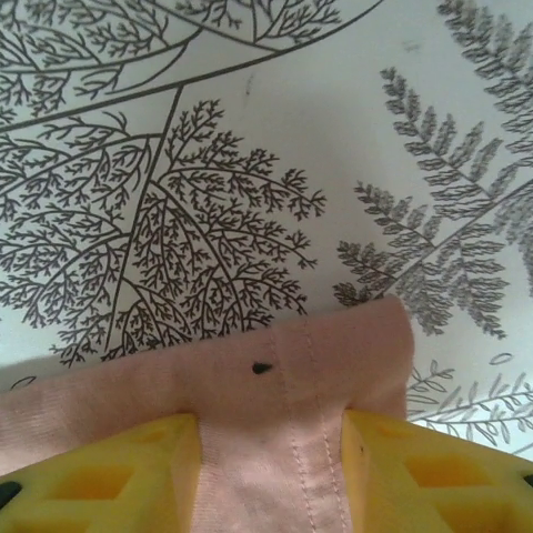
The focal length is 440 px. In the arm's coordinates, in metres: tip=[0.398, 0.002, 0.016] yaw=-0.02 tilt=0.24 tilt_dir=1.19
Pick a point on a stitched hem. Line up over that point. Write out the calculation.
Stitched hem: at (295, 389)
Going straight down, the gripper lands at: (270, 431)
Gap right in the image ≈ 0.005 m
Gap up in the image ≈ 0.011 m
Image right, in the arm's axes = (cos(yaw), sin(yaw)) = (cos(-0.02), sin(-0.02)) = (1.000, -0.020)
Image up, in the arm's axes = (-sin(yaw), cos(yaw)) = (0.020, 1.000)
Move = gap right * image right + gap up * image up = 0.005 * (1.000, -0.020) + 0.011 * (0.020, 1.000) = (0.005, 0.011) m
Target = tip + move = (0.398, 0.002) + (0.005, 0.011) = (0.403, 0.013) m
Length of the move = sqrt(0.005^2 + 0.011^2) = 0.012 m
Lined up before moving (within 0.02 m)? 0.012 < 0.02, so yes
